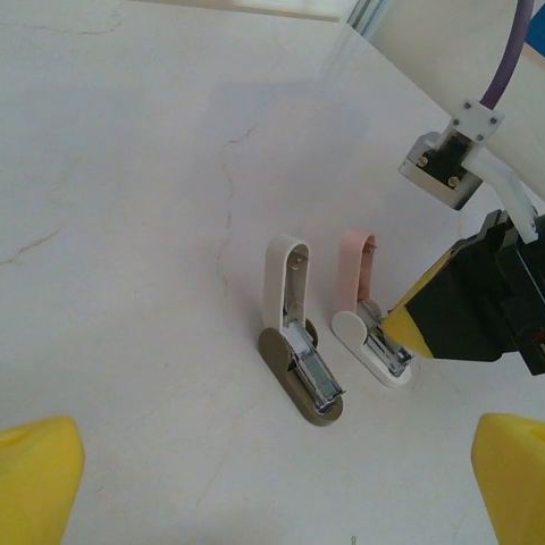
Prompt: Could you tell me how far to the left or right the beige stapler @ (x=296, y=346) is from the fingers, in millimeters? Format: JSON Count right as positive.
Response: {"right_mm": 13}

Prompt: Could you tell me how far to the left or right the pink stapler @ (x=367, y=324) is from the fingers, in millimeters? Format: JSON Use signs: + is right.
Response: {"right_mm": 63}

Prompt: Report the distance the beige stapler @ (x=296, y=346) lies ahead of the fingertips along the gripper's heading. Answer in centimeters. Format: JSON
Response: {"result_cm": 14.8}

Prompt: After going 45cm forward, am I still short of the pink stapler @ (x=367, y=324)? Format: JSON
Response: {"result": false}

